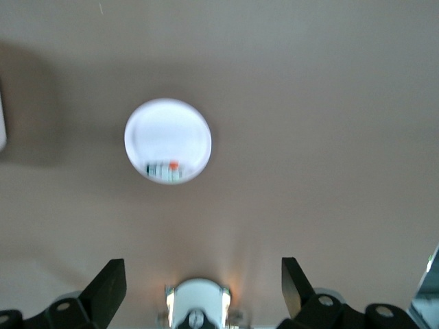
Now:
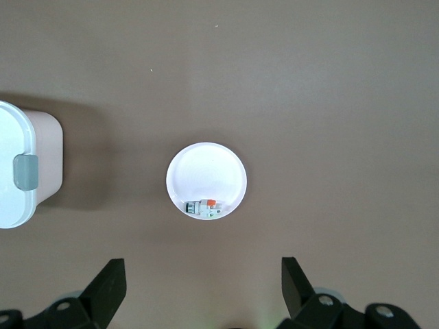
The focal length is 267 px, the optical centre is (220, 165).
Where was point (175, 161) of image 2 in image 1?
[134, 121]
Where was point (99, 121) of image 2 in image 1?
[41, 68]
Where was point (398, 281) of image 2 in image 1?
[352, 240]
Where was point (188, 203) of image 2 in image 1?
[149, 165]
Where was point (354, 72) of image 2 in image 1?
[338, 27]
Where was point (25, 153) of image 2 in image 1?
out of view
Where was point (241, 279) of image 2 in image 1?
[205, 237]
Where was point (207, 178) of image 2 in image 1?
[170, 138]
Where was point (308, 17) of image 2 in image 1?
out of view
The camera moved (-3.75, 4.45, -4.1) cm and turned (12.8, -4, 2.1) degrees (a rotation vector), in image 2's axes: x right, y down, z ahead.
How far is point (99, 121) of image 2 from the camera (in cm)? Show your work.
Same point in image 1: (41, 68)
Lens distortion: small
With the camera's turn undone = (41, 68) rotated by (-12.8, 4, -2.1) degrees = (73, 140)
Disparity in x = 73 - 99 = -26 px
Pixels from centre = 73 - 220 = -147 px
Depth = (focal length · move right - pixels from centre · move ahead) / disparity = (267 · (-3.75) - (-147) · (-4.1)) / (-26) = (-1001.25 - 602.7) / (-26) = -1603.95 / (-26) = 61.7 cm
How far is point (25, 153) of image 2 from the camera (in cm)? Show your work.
Same point in image 1: out of view, so can't triangulate
Depth by eye ≈ 46.4 cm
